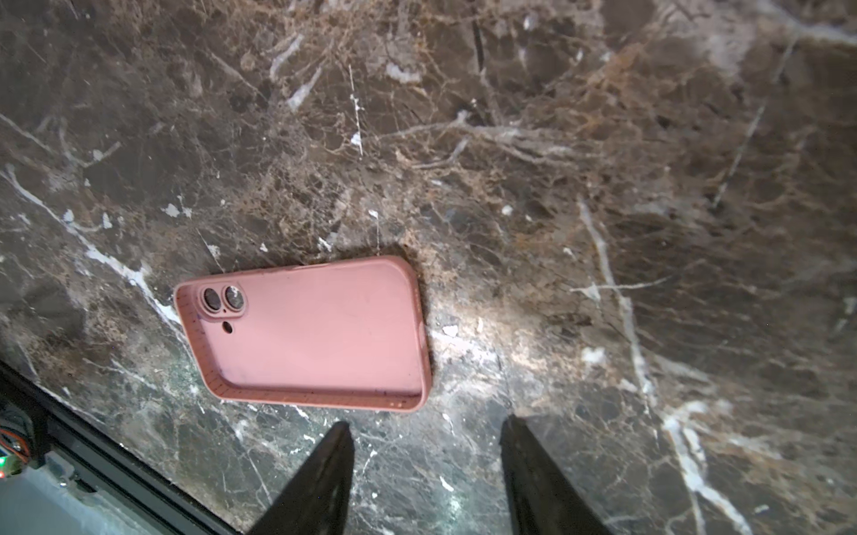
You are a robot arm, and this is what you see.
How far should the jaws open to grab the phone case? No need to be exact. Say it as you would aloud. Eight centimetres.
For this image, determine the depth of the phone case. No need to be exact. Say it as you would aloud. Seventeen centimetres.
